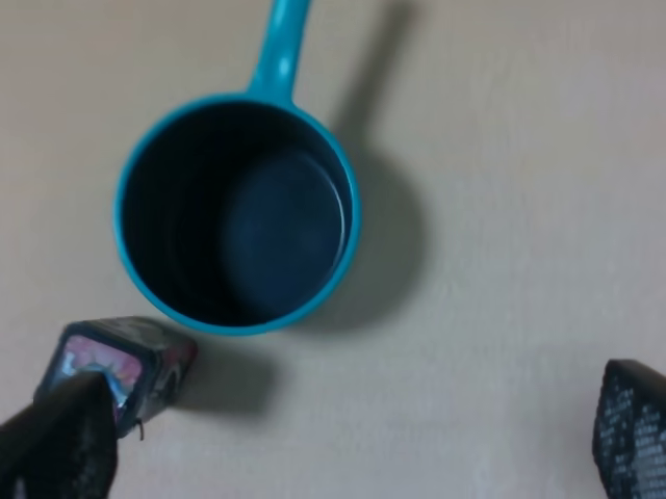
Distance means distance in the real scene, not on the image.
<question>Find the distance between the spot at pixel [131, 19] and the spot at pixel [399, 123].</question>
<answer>Approximately 6.5 in</answer>
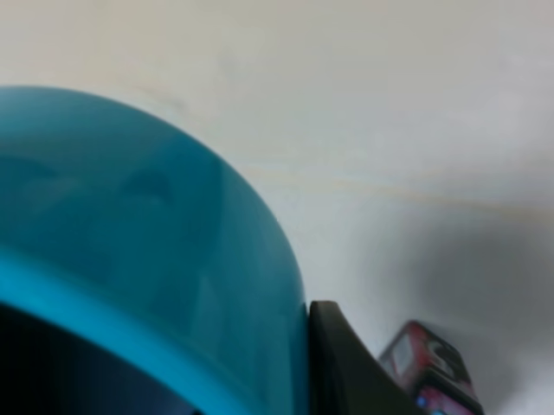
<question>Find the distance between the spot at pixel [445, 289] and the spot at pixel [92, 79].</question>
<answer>Approximately 10.6 in</answer>
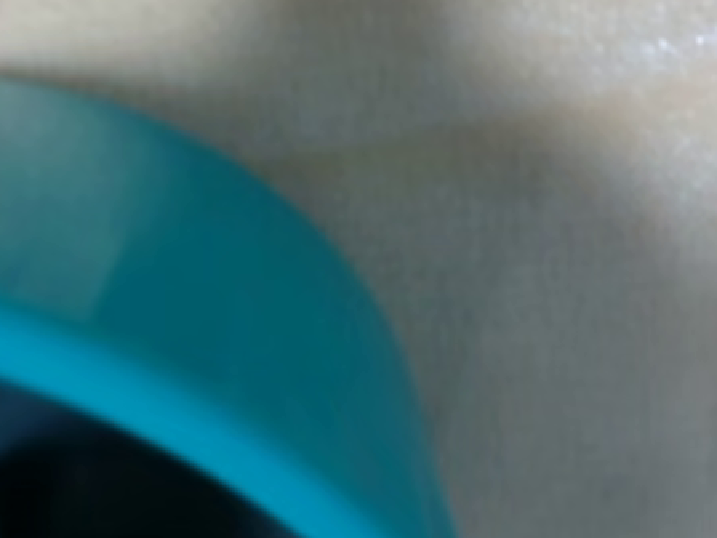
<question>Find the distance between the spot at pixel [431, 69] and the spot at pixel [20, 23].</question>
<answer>Approximately 1.8 in</answer>
